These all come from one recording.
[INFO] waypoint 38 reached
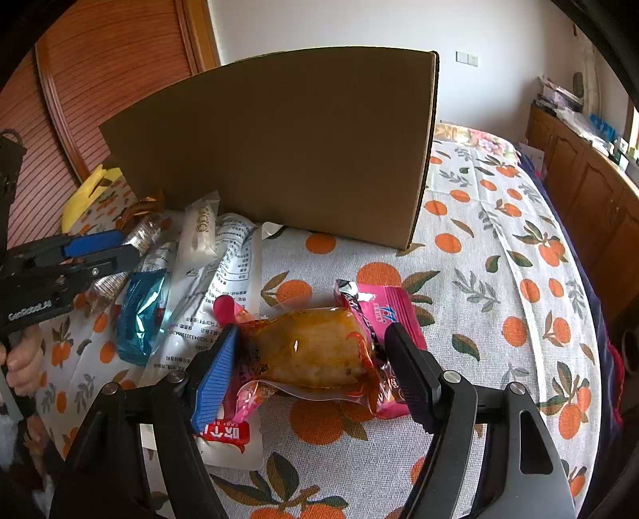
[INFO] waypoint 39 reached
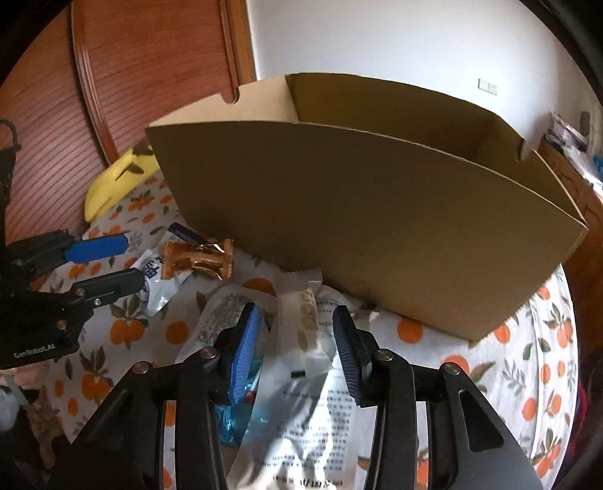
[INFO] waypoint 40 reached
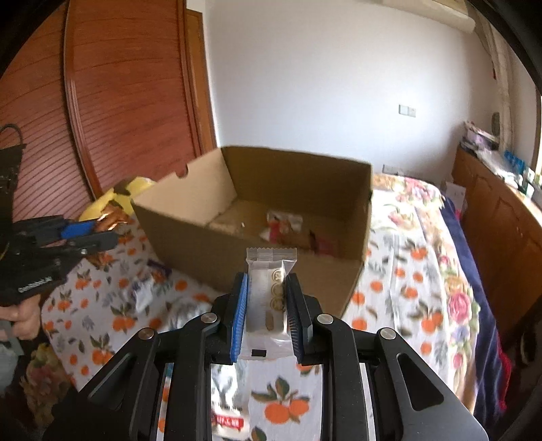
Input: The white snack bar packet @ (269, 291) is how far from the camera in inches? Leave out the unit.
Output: 4.4
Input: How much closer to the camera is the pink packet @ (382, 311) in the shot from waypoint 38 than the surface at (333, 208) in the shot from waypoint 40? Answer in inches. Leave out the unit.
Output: 10.3
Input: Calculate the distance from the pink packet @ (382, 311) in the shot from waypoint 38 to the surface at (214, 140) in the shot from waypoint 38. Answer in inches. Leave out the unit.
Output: 5.6
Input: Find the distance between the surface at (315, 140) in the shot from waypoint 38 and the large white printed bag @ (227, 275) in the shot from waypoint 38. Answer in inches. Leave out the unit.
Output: 3.5
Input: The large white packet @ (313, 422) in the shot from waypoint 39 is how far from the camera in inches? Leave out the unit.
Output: 3.8
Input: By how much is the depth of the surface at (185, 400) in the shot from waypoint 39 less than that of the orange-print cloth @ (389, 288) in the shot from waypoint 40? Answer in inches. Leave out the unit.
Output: 7.9
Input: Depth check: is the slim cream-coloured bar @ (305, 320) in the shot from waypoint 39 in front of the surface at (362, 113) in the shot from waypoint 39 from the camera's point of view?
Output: Yep.
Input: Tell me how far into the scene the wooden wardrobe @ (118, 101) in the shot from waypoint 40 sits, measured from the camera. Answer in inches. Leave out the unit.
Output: 24.0
